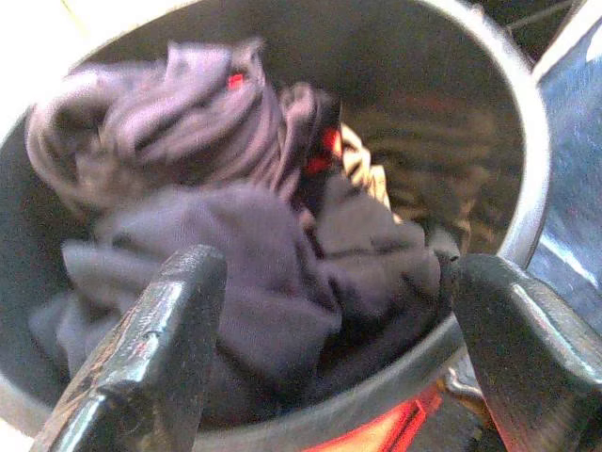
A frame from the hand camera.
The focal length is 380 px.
- greater camera distance (the spot at pixel (x=159, y=319), the spot at pixel (x=352, y=258)): the spot at pixel (x=352, y=258)
- greater camera distance (the spot at pixel (x=279, y=121), the spot at pixel (x=492, y=396)): the spot at pixel (x=279, y=121)
- lens-to-spot at pixel (x=80, y=105) distance: 0.24m
- the spot at pixel (x=21, y=369) depth: 0.17m
- camera depth of the spot at pixel (x=207, y=41): 0.33m
- distance between the spot at pixel (x=80, y=105) and the spot at pixel (x=207, y=41): 0.14m
- the spot at pixel (x=492, y=396) to the spot at pixel (x=279, y=121) straight line: 0.23m
